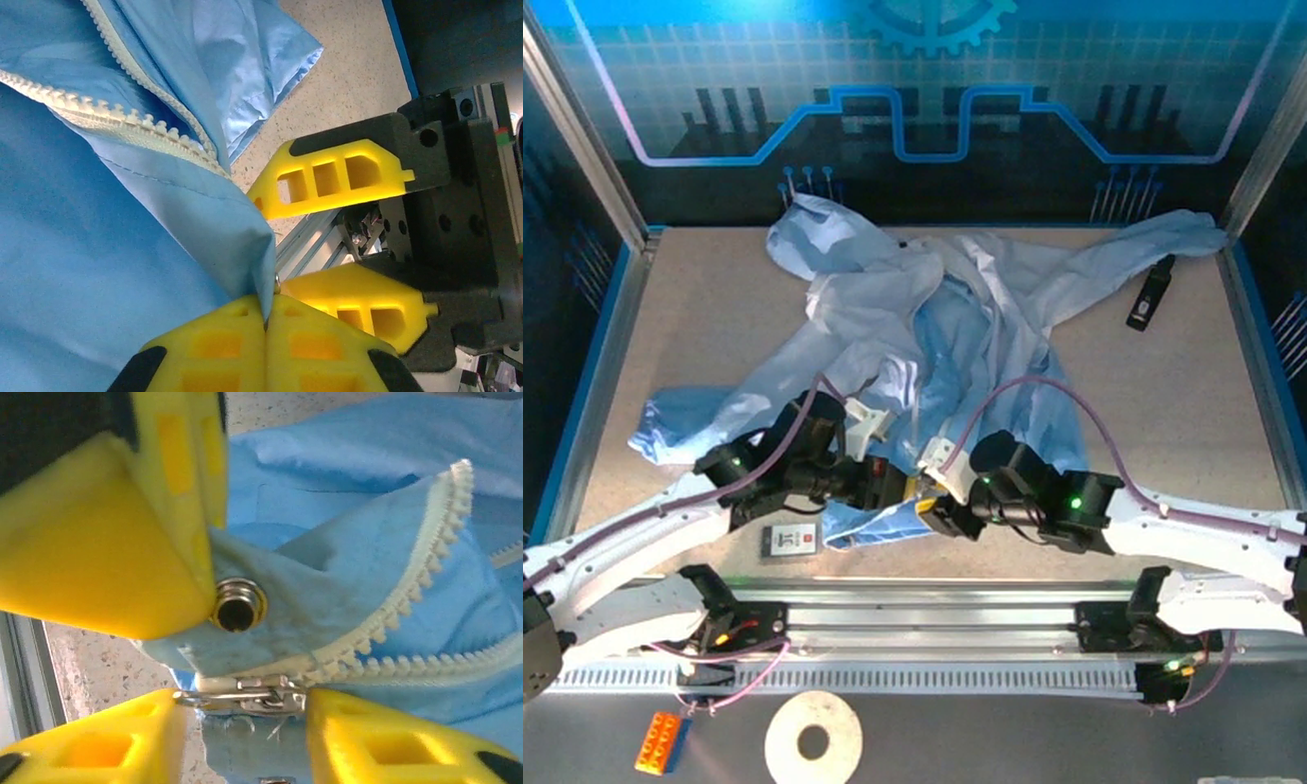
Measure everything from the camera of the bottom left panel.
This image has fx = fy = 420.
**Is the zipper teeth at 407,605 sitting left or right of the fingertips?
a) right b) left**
a)

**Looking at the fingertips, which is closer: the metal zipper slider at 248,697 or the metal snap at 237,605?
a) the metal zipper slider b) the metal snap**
a)

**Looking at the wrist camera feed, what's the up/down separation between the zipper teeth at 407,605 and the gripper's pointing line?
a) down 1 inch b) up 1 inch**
b)

